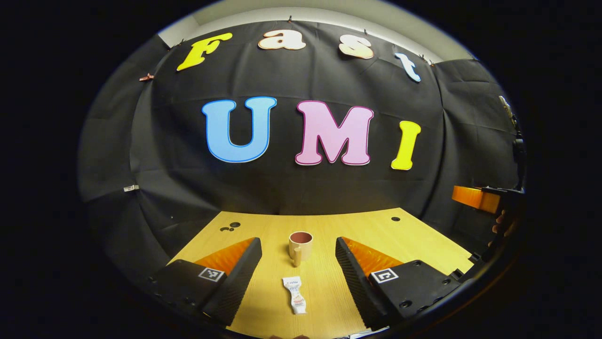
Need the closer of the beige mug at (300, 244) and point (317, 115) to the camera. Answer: That's the beige mug at (300, 244).
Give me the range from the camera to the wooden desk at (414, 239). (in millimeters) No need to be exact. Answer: 465 millimetres or so.
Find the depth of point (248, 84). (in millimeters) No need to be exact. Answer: I'd say 520 millimetres.
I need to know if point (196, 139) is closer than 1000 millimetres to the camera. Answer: Yes
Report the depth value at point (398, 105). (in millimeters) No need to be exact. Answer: Roughly 572 millimetres.
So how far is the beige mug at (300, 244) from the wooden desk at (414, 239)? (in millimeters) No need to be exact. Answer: Straight line: 519 millimetres.
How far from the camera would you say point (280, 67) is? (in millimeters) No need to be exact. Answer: Close to 508 millimetres.
